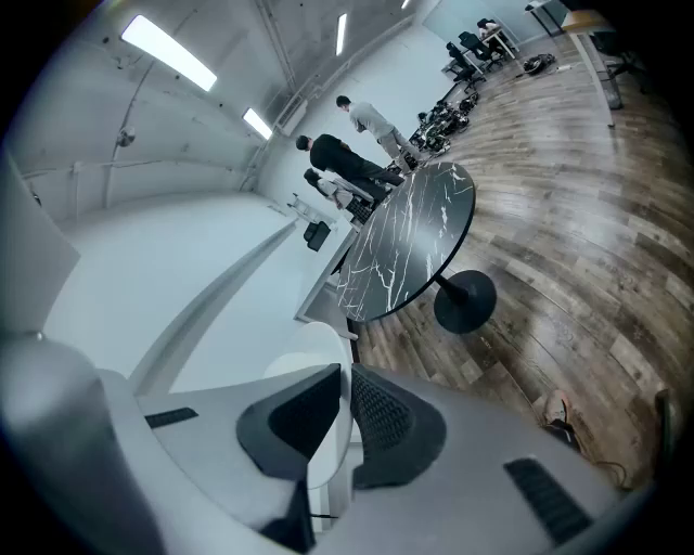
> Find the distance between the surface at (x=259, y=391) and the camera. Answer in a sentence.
Along the camera's viewing axis, the surface at (x=259, y=391) is 6.3 cm out.
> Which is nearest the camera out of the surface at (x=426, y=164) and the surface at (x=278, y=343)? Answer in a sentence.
Between the surface at (x=426, y=164) and the surface at (x=278, y=343), the lens is nearest to the surface at (x=278, y=343).
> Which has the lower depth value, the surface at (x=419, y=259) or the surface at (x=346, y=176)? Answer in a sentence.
Looking at the surface at (x=419, y=259) and the surface at (x=346, y=176), what sits nearer the lens is the surface at (x=419, y=259).
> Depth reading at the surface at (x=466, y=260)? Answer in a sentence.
Seen from the camera, the surface at (x=466, y=260) lies at a depth of 101.9 cm.
